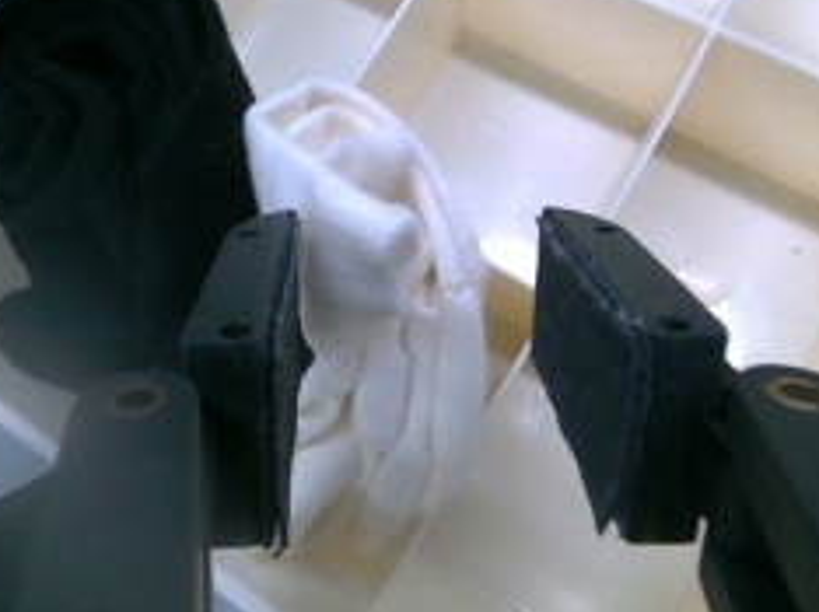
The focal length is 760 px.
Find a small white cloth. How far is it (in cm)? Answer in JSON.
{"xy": [365, 333], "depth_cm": 10.9}
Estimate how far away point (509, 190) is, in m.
0.20
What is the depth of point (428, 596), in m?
0.17
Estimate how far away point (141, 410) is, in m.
0.07
